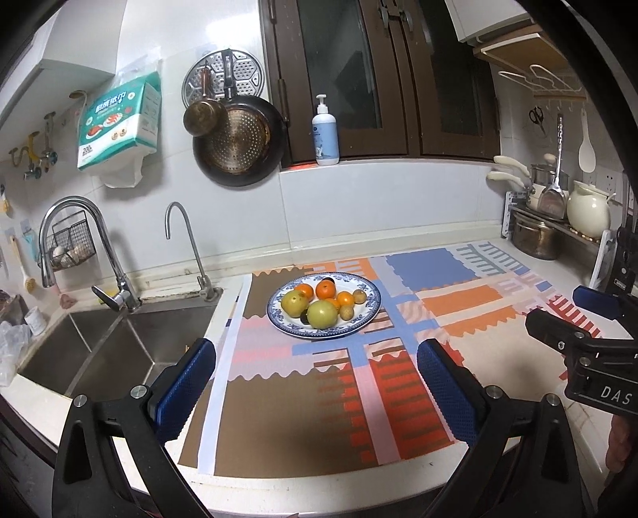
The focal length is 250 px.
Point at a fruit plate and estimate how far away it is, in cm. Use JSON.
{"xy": [366, 312], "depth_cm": 41.9}
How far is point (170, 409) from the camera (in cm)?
6.3
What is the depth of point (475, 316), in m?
0.369
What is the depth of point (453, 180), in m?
0.589
